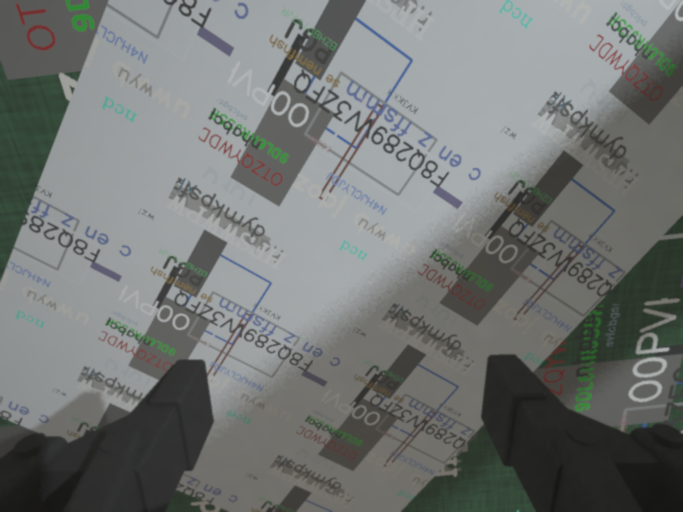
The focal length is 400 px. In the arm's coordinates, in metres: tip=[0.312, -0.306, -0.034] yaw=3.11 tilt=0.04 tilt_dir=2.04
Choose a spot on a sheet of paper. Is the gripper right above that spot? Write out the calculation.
Sheet of paper: at (336, 224)
Spot straight below the gripper: (341, 285)
Offset right in the image ~ -0.001 m
Offset up in the image ~ 0.026 m
Image right, in the arm's axes = (cos(yaw), sin(yaw)) = (cos(3.11), sin(3.11)) = (-1.000, 0.032)
Image up, in the arm's axes = (-sin(yaw), cos(yaw)) = (-0.032, -1.000)
Move = offset right * image right + offset up * image up = -0.001 * (-1.000, 0.032) + 0.026 * (-0.032, -1.000) = (0.000, -0.026) m
Target = tip + move = (0.312, -0.306) + (0.000, -0.026) = (0.312, -0.332) m
Distance to move = sqrt(0.000**2 + (-0.026)**2) = 0.026 m
Lined up (within 0.02 m)? 0.026 >= 0.02, so no
